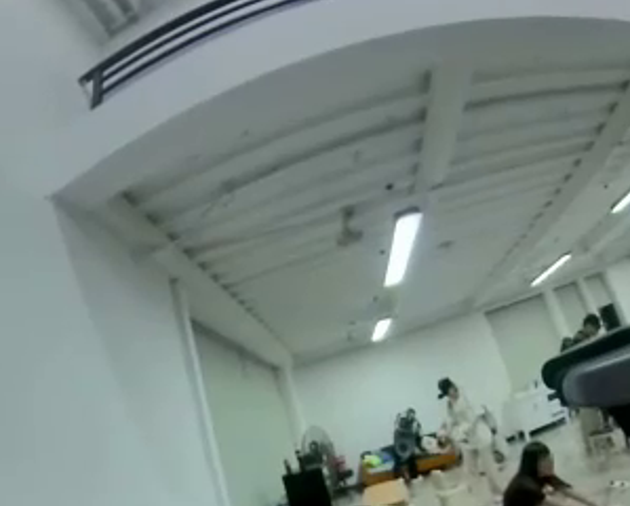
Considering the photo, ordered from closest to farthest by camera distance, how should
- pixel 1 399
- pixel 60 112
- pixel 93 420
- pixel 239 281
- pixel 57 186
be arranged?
pixel 1 399 < pixel 93 420 < pixel 57 186 < pixel 60 112 < pixel 239 281

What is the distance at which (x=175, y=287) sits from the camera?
222.6 cm

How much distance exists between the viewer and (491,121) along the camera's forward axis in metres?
2.179

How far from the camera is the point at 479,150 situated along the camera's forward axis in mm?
2422

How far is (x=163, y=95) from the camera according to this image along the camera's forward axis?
132.8 centimetres

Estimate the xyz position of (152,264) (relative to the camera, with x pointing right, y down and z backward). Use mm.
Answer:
(-1108, 34, -2055)

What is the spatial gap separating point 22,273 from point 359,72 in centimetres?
155.4

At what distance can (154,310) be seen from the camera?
1.796 metres

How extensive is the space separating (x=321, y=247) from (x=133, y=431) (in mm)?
2231

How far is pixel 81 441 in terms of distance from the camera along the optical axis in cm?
78.0

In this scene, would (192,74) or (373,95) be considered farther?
(373,95)

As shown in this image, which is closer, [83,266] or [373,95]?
[83,266]

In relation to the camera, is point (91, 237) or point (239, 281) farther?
point (239, 281)

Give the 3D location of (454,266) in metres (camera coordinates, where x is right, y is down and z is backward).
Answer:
(1.817, 0.118, -4.243)

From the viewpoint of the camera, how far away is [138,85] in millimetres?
1420

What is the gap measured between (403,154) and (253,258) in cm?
141.4

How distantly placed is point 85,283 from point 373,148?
1.855 meters

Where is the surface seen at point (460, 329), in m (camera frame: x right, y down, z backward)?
(2.829, 1.336, -5.983)

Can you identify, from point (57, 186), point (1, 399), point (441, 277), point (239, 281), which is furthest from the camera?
point (441, 277)

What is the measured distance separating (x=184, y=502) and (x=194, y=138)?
5.762 ft

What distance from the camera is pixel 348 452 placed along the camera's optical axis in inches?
193.96

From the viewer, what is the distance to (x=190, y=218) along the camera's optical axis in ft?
6.951

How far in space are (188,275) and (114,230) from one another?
2.783 feet
